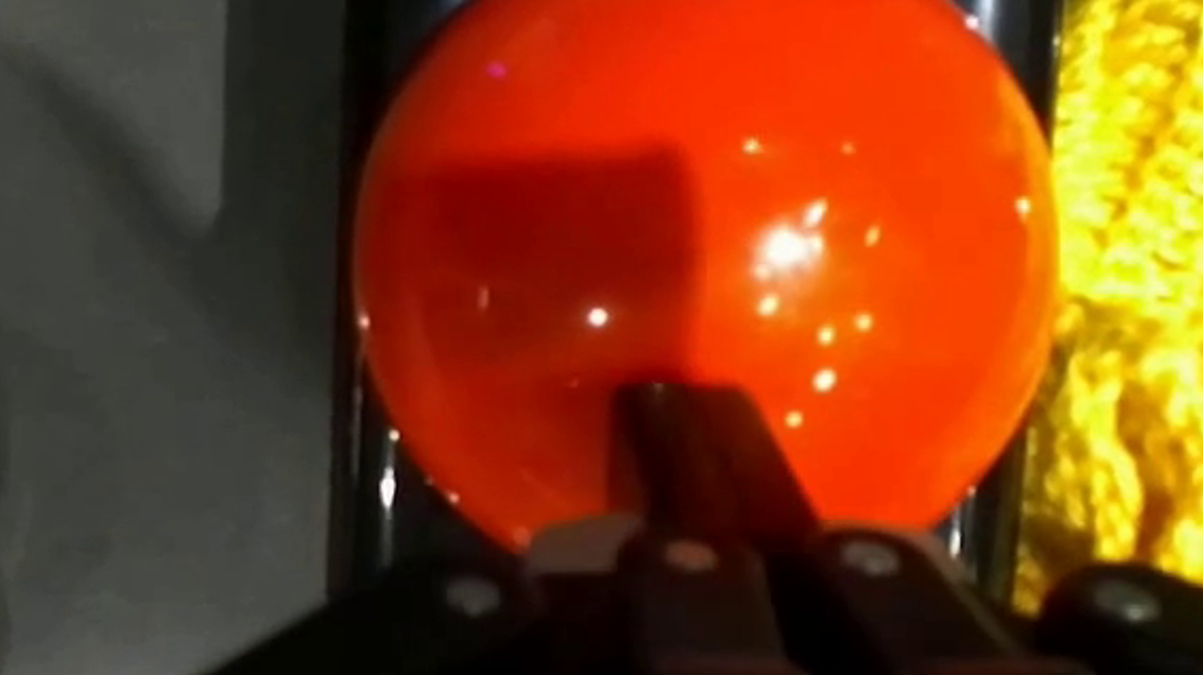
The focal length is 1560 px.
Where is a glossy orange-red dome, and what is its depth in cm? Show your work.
Position in the image: (701, 186)
Opposite edges: (356, 236), (1050, 210)
Size in pixels = sqrt((1050 - 356)^2 + (236 - 210)^2) = 694 px
Real size: about 8.1 cm
Distance from the camera = focal length * real size / size in pixels = 1560 * 8.1 / 694 = 18.2 cm
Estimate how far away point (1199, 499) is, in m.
0.206
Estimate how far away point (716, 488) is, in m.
0.143
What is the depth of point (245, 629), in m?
0.305
